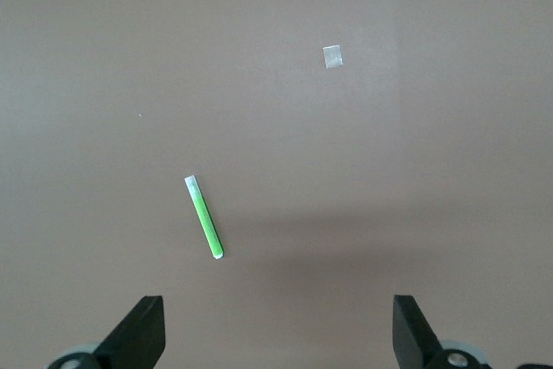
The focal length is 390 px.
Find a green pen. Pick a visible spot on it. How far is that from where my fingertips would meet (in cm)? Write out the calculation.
Where the fingertips would meet: pixel (279, 303), depth ≈ 16.4 cm
Green pen: pixel (191, 182), depth ≈ 57.9 cm
Forward = object depth - fingertip depth = 57.9 - 16.4 = 41.5 cm
Right of the fingertips ≈ -15.8 cm
Down from the fingertips ≈ -2.5 cm
Distance = √(forward² + right² + down²) = √(41.5² + (-15.8)² + (-2.5)²) = 44.5 cm
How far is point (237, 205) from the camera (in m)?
0.580
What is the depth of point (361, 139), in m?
0.555
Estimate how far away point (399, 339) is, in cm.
14.3
